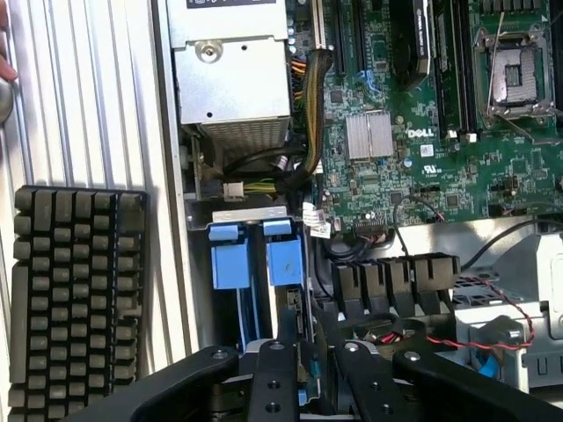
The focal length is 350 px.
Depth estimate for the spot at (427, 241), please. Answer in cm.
36.5 centimeters.
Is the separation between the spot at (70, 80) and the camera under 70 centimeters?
Yes.
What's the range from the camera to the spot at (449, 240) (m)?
0.367 meters.
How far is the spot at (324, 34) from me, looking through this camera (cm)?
33.2 centimeters.
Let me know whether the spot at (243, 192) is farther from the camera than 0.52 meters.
No.
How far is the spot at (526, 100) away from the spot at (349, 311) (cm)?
28.8 centimeters.
